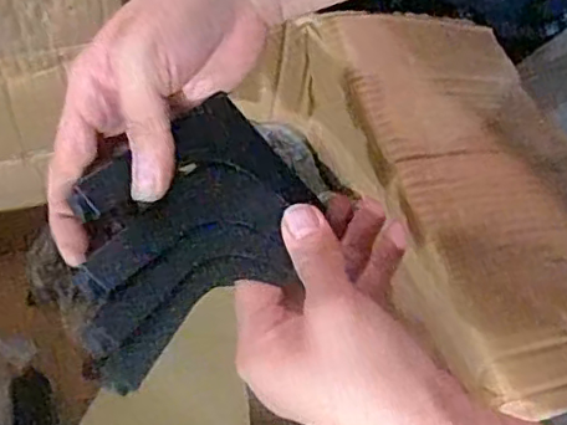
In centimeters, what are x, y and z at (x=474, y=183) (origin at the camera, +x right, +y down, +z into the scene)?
(12.7, -1.9, 49.1)

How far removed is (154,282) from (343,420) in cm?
11.5

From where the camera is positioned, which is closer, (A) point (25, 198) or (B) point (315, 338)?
(B) point (315, 338)

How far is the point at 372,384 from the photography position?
28.4 centimetres

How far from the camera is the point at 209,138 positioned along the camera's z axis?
0.374 meters

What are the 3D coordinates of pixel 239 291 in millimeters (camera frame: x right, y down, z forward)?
(-21, 37, 342)

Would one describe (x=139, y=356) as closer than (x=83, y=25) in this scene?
Yes

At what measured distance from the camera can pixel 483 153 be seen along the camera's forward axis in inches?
20.12

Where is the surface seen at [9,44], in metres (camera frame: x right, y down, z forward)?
(-0.185, -0.114, 0.483)

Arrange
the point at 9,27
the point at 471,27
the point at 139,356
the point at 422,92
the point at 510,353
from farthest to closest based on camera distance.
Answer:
the point at 471,27 > the point at 422,92 > the point at 9,27 > the point at 510,353 > the point at 139,356

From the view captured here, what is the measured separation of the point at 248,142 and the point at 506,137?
23.7 centimetres

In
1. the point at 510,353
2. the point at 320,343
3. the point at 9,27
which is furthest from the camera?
the point at 9,27

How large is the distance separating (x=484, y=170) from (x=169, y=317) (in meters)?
0.259

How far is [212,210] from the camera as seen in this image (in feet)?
1.197

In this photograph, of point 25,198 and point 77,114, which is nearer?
point 77,114

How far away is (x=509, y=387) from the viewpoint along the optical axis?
40.0cm

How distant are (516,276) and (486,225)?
39 millimetres

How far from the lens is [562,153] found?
53.4 centimetres

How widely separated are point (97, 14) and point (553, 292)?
33.4 cm

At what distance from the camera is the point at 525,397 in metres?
0.397

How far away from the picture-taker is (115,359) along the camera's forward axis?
0.334m

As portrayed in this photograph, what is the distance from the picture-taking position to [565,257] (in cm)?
47.4

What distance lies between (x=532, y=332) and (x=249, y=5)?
24.4 centimetres
